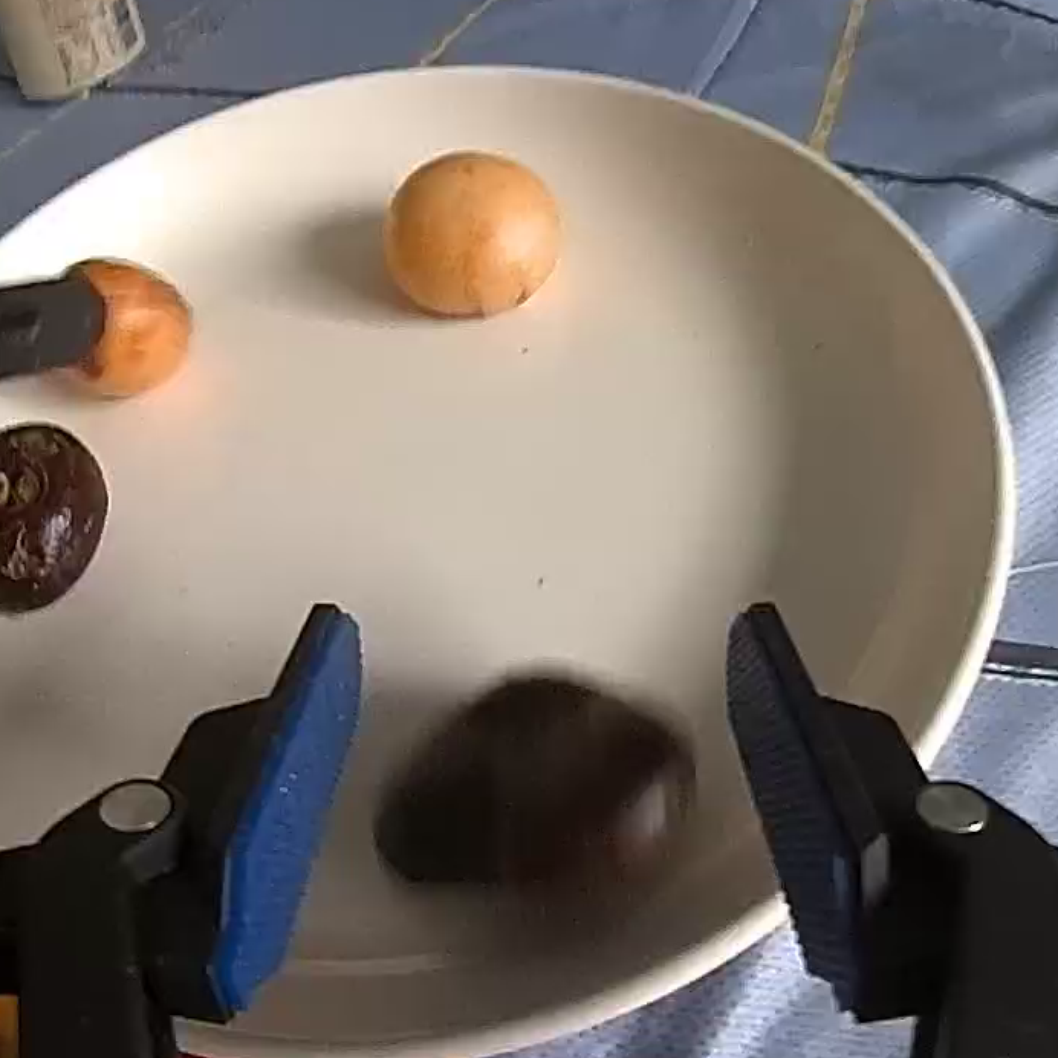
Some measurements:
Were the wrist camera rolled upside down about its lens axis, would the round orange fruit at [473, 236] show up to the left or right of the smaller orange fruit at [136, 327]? left
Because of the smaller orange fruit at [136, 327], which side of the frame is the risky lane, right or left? left
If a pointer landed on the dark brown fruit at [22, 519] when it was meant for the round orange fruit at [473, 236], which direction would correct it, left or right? right
